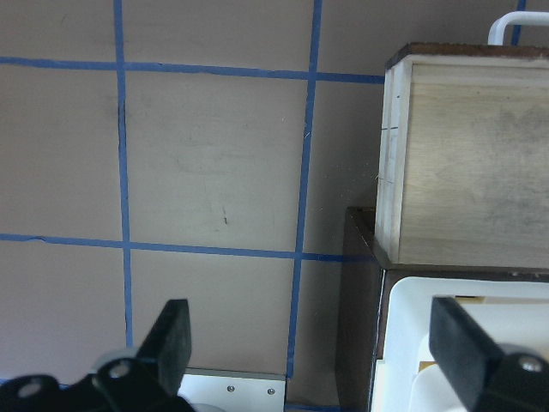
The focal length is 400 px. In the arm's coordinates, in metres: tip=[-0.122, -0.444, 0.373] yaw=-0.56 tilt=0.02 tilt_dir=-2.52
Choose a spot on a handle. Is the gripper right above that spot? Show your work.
Handle: at (517, 17)
Spot straight below the gripper: (299, 169)
Offset right in the image ~ 0.184 m
Offset up in the image ~ 0.149 m
Image right, in the arm's axes = (cos(yaw), sin(yaw)) = (cos(-0.56), sin(-0.56)) = (0.847, -0.531)
Image up, in the arm's axes = (-sin(yaw), cos(yaw)) = (0.531, 0.847)
Move = offset right * image right + offset up * image up = 0.184 * (0.847, -0.531) + 0.149 * (0.531, 0.847) = (0.235, 0.028) m
Target = tip + move = (-0.122, -0.444) + (0.235, 0.028) = (0.113, -0.416) m
Length of the move = sqrt(0.235**2 + 0.028**2) = 0.237 m
Lined up (within 0.02 m)? 0.237 >= 0.02, so no
